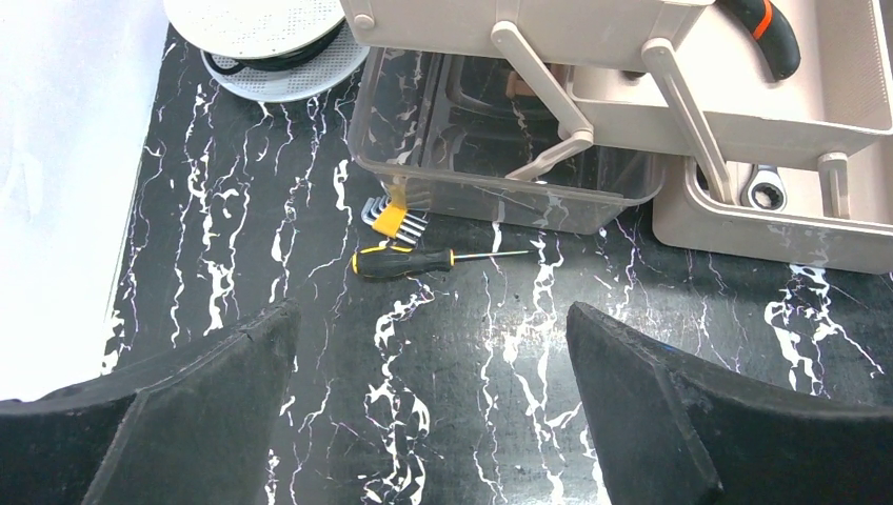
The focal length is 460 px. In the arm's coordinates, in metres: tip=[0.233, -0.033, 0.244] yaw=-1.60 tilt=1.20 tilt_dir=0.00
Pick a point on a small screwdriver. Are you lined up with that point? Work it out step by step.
Small screwdriver: at (379, 262)
Where the gripper would land if it went straight down: (451, 370)
Error right in the image ≈ -0.058 m
Error up in the image ≈ 0.084 m
Image right, in the arm's axes = (cos(yaw), sin(yaw)) = (cos(-1.60), sin(-1.60)) = (-0.029, -1.000)
Image up, in the arm's axes = (-sin(yaw), cos(yaw)) = (1.000, -0.029)
Move = error right × image right + error up × image up = -0.058 × (-0.029, -1.000) + 0.084 × (1.000, -0.029) = (0.086, 0.056) m
New position = tip + move = (0.233, -0.033) + (0.086, 0.056) = (0.319, 0.023) m
Distance to move = √(0.086² + 0.056²) = 0.103 m
Lined up (within 0.02 m)? 0.103 ≥ 0.02, so no
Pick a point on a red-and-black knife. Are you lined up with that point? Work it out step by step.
Red-and-black knife: at (782, 55)
Where the gripper would land if it went straight down: (451, 370)
Error right in the image ≈ 0.211 m
Error up in the image ≈ 0.177 m
Image right, in the arm's axes = (cos(yaw), sin(yaw)) = (cos(-1.60), sin(-1.60)) = (-0.029, -1.000)
Image up, in the arm's axes = (-sin(yaw), cos(yaw)) = (1.000, -0.029)
Move = error right × image right + error up × image up = 0.211 × (-0.029, -1.000) + 0.177 × (1.000, -0.029) = (0.171, -0.216) m
New position = tip + move = (0.233, -0.033) + (0.171, -0.216) = (0.404, -0.249) m
Distance to move = √(0.171² + (-0.216)²) = 0.275 m
Lined up (within 0.02 m)? 0.275 ≥ 0.02, so no
